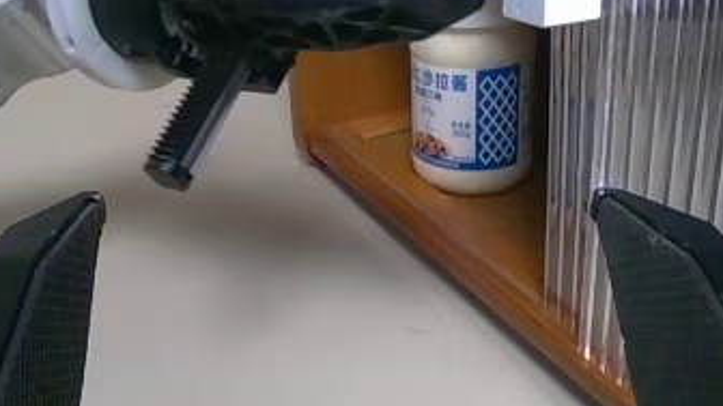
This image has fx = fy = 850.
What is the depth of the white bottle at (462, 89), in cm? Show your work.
Actual span: about 5.0 cm
Opposite edges: (412, 89), (532, 89)
Span in pixels = 532 - 412 = 120 px
Distance = focal length * actual span / span in pixels = 850 * 5.0 / 120 = 35.4 cm
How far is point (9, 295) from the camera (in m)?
0.082
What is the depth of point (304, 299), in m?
0.354
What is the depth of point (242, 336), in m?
0.334
